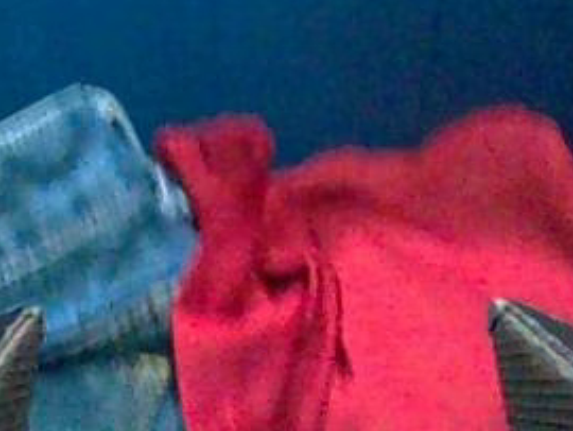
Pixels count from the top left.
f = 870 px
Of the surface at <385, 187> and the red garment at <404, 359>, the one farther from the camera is the surface at <385, 187>.
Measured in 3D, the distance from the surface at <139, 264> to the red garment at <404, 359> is 8.5 centimetres.
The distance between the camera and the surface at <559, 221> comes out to 29.2 centimetres.
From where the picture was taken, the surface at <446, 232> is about 30.7 centimetres away.
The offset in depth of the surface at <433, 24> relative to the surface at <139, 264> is 4.6 centimetres.
